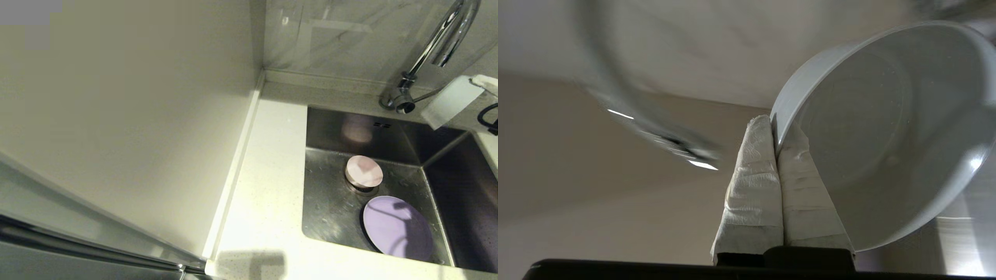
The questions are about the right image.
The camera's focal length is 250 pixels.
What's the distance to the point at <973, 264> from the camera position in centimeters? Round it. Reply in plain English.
42cm or so.

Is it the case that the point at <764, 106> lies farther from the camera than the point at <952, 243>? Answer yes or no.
Yes

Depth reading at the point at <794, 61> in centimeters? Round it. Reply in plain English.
That's 48cm.

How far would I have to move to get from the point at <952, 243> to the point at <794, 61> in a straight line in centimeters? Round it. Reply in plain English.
roughly 44cm

